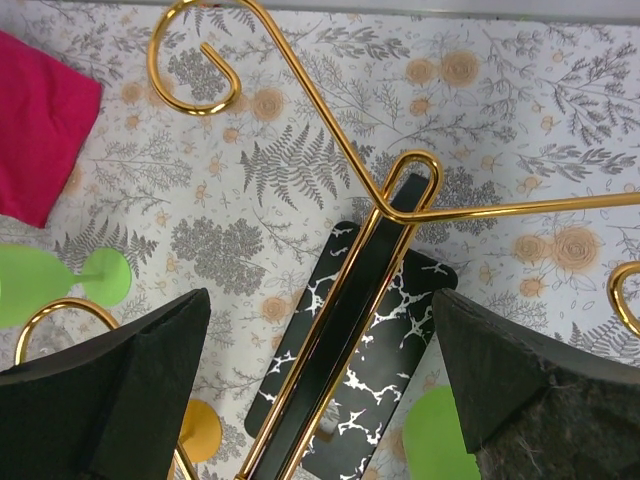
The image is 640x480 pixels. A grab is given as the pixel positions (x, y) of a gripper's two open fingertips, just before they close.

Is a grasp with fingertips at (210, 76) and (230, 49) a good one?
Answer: Yes

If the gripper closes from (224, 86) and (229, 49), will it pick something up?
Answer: Yes

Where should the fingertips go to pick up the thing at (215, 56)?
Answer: [[214, 78], [234, 56]]

